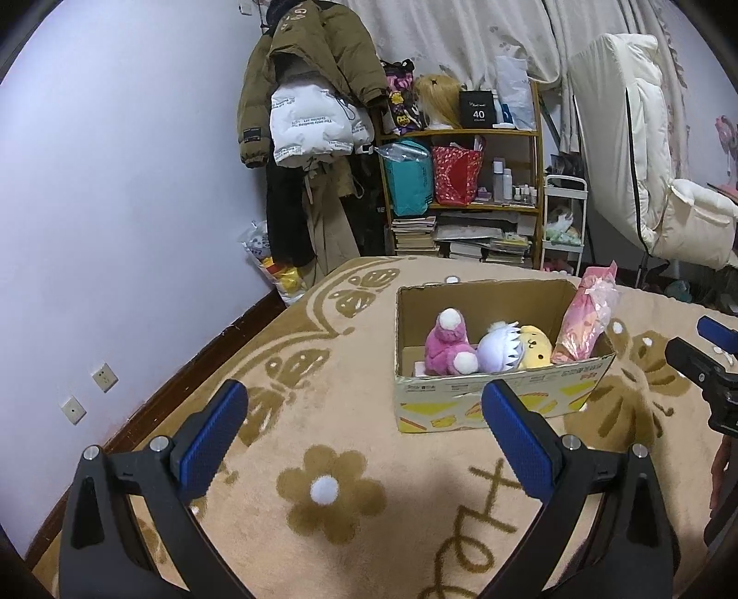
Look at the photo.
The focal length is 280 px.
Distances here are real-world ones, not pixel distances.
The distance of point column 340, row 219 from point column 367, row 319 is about 0.83m.
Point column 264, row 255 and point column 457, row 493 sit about 1.18m from each other.
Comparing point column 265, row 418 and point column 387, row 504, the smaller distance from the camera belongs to point column 387, row 504.
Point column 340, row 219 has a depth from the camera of 1.22m.
